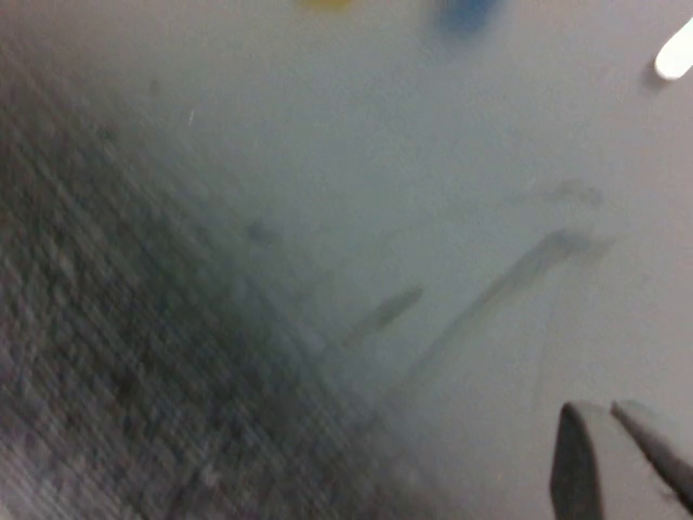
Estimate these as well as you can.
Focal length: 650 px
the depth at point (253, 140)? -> approx. 0.300 metres
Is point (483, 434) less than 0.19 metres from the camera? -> no
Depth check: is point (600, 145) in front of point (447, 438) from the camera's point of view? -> no
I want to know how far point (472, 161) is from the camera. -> approx. 0.327 metres
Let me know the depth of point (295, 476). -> approx. 0.256 metres
